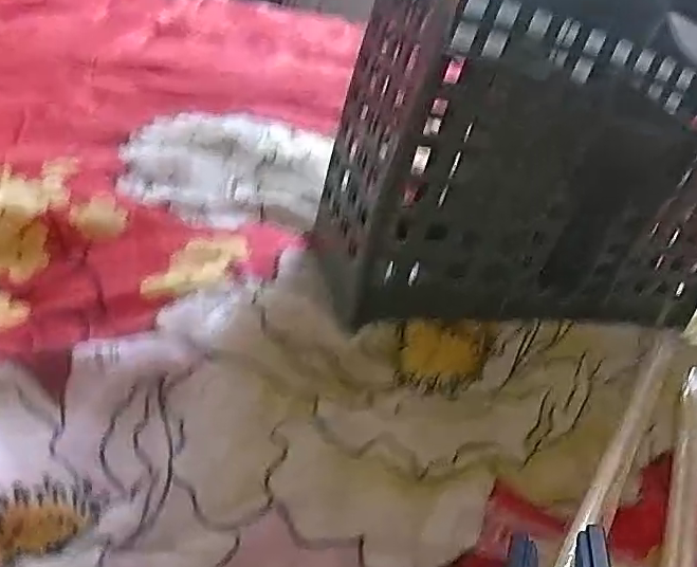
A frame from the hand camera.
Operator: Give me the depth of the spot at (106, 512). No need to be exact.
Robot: It's roughly 15cm from the lens.
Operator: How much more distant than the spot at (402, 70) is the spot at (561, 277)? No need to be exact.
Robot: 5cm, approximately.
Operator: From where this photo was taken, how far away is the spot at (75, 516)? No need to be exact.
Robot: Roughly 15cm from the viewpoint.
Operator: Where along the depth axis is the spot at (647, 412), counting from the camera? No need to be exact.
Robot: Maybe 23cm.
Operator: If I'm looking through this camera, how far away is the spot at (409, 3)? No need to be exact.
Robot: It's 20cm away.
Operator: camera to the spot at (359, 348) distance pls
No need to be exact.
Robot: 22cm.
